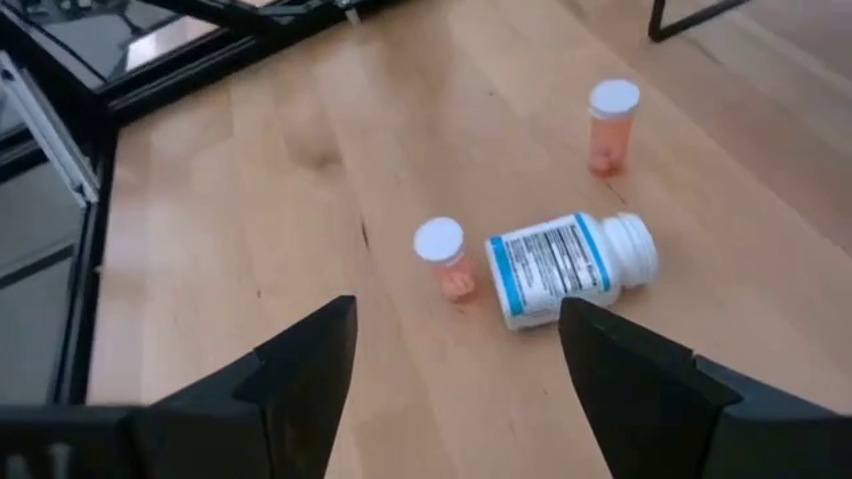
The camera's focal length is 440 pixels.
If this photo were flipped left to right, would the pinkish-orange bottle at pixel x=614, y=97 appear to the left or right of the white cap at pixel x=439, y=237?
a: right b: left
b
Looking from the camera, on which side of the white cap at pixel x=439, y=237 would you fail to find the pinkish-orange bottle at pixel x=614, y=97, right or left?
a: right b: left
b
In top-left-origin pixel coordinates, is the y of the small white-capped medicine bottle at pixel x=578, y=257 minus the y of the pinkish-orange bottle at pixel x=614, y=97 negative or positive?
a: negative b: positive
b
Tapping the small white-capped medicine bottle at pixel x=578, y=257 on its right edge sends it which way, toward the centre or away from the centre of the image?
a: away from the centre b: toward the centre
b
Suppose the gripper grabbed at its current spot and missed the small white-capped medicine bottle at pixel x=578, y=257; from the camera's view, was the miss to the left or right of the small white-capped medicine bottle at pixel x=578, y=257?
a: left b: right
a
